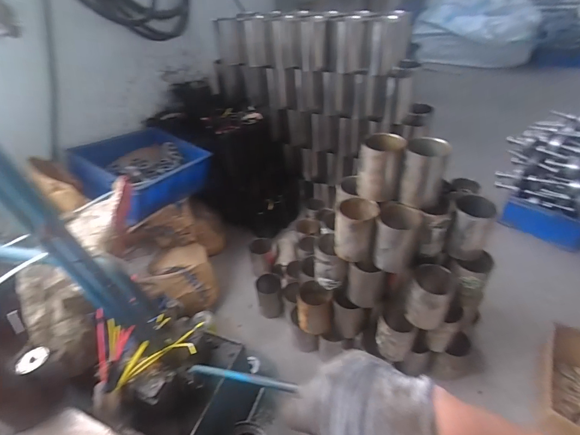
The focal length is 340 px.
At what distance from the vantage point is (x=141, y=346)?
0.65m

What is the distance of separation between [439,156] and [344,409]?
57.9 cm

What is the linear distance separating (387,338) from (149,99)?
47.02 inches

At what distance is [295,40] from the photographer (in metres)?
1.23

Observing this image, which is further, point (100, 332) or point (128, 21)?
point (128, 21)

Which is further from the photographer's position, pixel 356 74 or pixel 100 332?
pixel 356 74

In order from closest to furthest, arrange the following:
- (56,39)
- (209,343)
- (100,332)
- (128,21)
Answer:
1. (100,332)
2. (209,343)
3. (56,39)
4. (128,21)

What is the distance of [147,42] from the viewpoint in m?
1.22

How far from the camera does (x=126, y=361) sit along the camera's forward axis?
2.128 ft

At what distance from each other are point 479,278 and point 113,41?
1.31 metres

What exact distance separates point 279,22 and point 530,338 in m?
1.30

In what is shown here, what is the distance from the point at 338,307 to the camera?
89.7 cm

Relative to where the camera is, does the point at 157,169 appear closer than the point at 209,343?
No

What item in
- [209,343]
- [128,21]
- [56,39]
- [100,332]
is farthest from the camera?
[128,21]

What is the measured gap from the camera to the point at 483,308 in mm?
1024

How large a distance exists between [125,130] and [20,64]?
36.5 centimetres

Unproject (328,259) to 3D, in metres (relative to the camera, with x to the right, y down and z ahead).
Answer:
(0.097, 0.105, 0.848)

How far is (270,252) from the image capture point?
1.28 meters

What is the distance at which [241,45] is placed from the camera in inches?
52.27

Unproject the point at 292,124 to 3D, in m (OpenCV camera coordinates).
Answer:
(0.013, -0.402, 1.446)

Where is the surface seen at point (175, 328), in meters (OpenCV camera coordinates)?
(-0.249, 0.241, 0.729)

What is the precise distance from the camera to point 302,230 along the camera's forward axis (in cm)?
134.4

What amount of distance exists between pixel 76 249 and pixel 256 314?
755 millimetres
